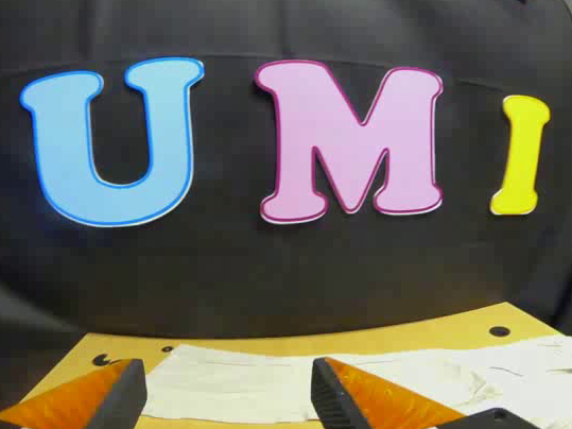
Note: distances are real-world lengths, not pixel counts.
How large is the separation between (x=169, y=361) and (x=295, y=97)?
63.2cm

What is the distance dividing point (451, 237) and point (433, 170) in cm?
16.9

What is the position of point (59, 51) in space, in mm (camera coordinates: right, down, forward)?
(-388, -336, 439)

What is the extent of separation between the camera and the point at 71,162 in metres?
0.491

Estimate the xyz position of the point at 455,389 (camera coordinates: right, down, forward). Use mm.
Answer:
(312, 339, 468)

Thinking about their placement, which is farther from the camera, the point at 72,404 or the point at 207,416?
the point at 207,416

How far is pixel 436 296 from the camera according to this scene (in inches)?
27.74

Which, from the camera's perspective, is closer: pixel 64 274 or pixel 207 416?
pixel 207 416

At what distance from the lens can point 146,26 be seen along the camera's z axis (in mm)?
460

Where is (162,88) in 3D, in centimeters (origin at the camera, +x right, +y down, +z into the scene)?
(-19.4, -23.4, 49.1)

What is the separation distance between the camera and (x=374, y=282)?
66.3 cm

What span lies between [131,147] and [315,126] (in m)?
0.309

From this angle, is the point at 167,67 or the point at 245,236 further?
the point at 245,236

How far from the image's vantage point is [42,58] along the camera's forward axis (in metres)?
0.435

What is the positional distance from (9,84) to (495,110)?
3.168 ft

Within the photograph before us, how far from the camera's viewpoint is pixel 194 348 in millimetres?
681

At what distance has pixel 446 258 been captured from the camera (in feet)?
2.190

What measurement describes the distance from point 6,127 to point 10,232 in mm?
237

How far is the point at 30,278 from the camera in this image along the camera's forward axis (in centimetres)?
55.5

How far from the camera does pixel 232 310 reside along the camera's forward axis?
66.1 centimetres

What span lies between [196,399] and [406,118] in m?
0.666
